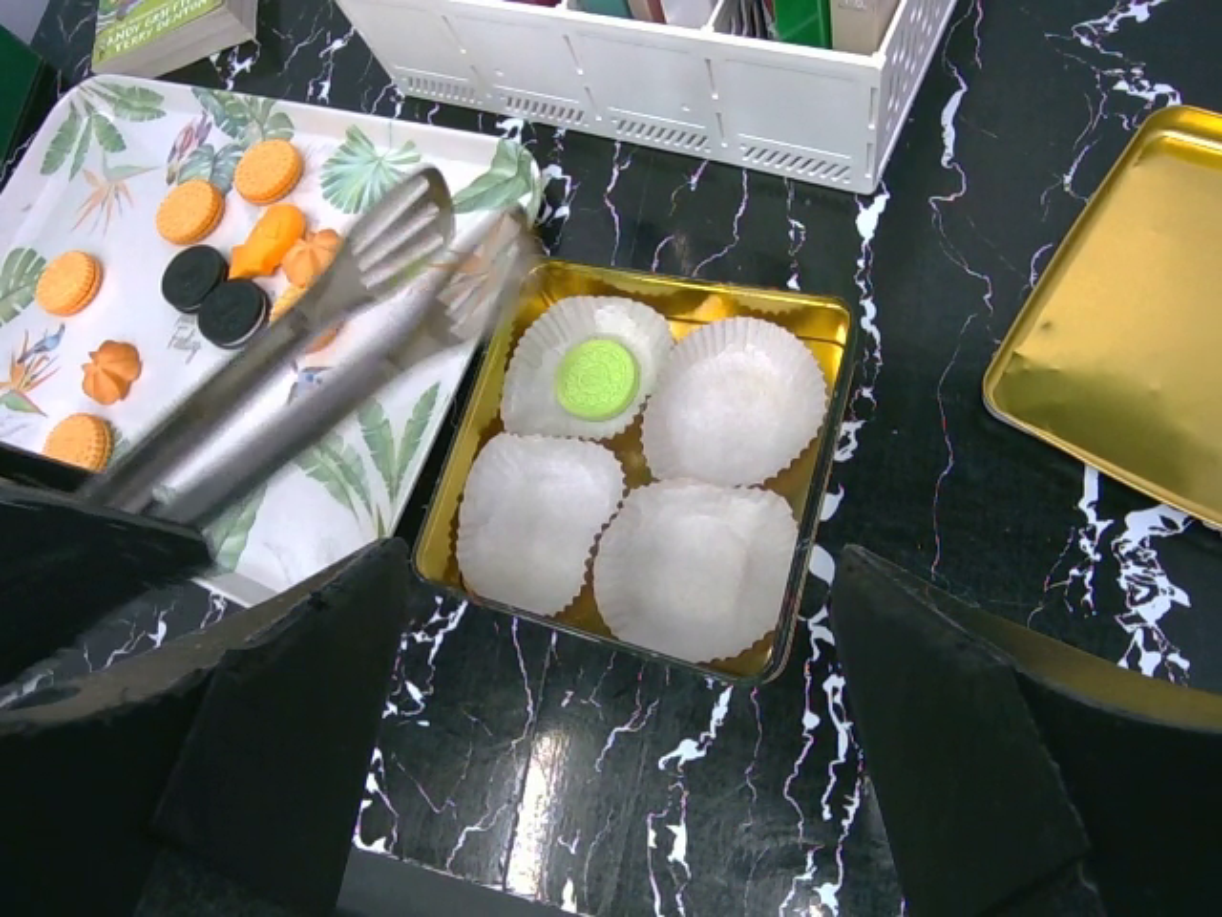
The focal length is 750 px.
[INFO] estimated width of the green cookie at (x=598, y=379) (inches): 1.8
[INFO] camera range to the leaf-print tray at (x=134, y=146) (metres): 0.560
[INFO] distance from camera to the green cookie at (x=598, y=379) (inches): 15.4
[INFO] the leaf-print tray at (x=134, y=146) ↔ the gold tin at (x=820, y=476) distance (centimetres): 57.1
